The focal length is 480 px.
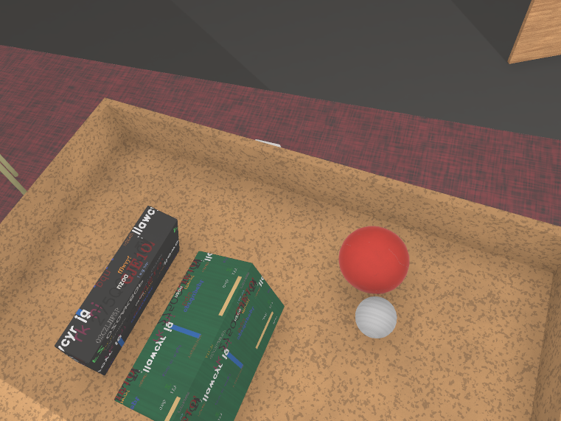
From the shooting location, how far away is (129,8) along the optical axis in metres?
2.049

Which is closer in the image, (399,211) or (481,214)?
(481,214)

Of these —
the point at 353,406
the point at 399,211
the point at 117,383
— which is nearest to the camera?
the point at 353,406

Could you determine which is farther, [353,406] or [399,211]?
[399,211]

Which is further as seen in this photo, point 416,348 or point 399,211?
point 399,211

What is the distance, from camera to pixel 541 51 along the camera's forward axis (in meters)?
1.650

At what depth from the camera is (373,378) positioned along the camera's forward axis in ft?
1.599

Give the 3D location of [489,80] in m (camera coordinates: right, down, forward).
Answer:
(0.721, -0.448, 1.643)

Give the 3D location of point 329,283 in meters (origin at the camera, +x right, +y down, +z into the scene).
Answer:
(0.056, 0.084, 0.547)

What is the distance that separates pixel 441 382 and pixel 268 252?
234 mm

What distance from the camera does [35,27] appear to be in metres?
2.035

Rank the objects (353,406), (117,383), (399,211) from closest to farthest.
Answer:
(353,406) < (117,383) < (399,211)

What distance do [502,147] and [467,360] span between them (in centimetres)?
29.6

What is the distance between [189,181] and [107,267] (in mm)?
201

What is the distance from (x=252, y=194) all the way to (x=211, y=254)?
16.4 cm

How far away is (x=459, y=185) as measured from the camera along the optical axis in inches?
23.82

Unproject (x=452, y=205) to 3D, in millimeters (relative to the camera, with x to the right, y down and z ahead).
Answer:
(182, -5, 505)

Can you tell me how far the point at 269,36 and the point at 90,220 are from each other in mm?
1445

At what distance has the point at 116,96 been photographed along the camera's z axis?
747 mm

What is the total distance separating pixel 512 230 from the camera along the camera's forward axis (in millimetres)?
498

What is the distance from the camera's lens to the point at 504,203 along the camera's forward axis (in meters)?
0.585

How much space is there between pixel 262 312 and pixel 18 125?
1.691 feet

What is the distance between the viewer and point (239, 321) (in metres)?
0.446
